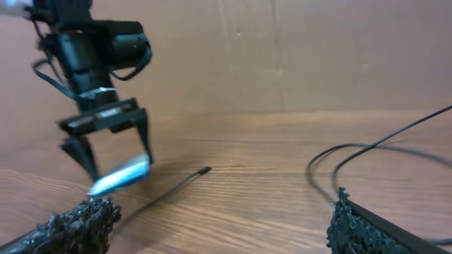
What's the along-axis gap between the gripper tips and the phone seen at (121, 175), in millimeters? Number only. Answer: 169
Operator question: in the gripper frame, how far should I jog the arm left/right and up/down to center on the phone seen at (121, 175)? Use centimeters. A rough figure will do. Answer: 13 left / 11 down
